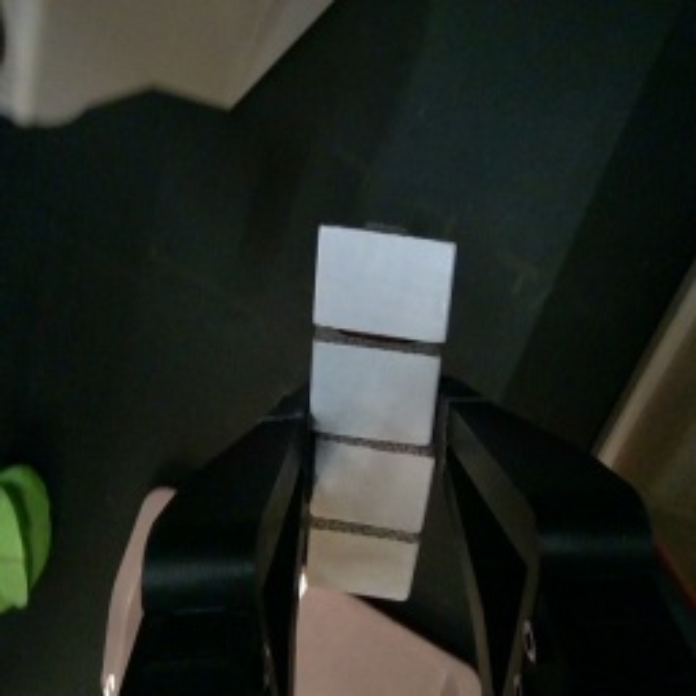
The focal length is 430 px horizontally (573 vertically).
Not the length, the width: how wide is the sushi roll?
=> 3.3 centimeters
In this picture, how far from the camera is the sushi roll?
=> 11.0 centimeters
